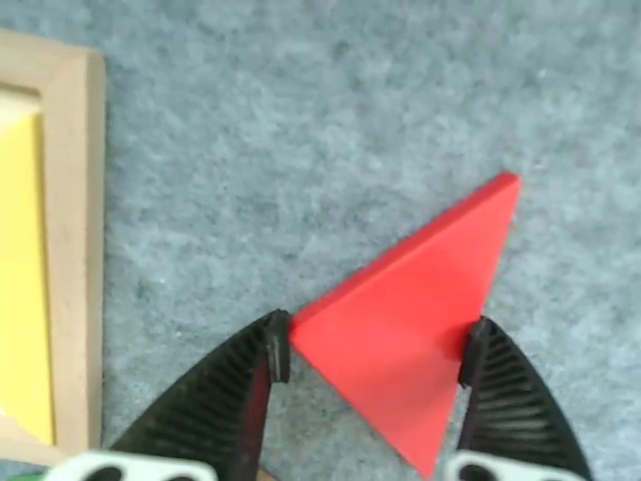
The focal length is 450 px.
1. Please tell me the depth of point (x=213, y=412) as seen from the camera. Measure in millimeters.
87 mm.
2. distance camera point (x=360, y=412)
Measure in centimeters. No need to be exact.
12 cm.
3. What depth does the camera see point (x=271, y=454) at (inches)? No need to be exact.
6 in.
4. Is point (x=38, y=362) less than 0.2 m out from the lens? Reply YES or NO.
YES.
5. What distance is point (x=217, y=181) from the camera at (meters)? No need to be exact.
0.11 m.
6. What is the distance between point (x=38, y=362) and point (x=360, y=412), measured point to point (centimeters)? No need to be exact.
9 cm.
